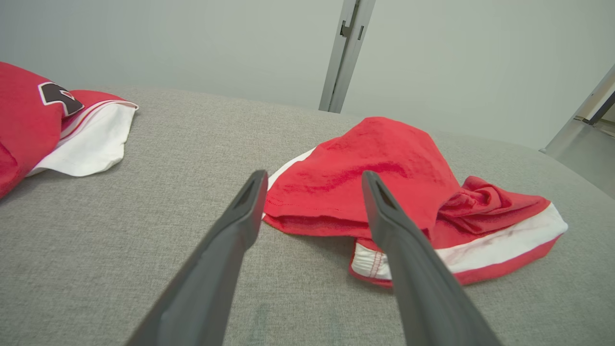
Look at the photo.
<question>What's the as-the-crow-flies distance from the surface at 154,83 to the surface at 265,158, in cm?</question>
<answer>57.1 centimeters</answer>
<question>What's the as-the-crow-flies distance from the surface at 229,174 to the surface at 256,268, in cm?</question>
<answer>10.5 centimeters</answer>
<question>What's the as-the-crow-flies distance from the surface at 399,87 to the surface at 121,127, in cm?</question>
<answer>72.1 centimeters</answer>
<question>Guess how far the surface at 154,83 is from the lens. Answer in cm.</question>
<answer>63.9 centimeters</answer>
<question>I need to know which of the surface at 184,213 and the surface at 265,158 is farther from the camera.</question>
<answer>the surface at 265,158</answer>
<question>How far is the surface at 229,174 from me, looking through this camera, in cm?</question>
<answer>24.3 centimeters</answer>
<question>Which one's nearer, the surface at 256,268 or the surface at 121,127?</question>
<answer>the surface at 256,268</answer>
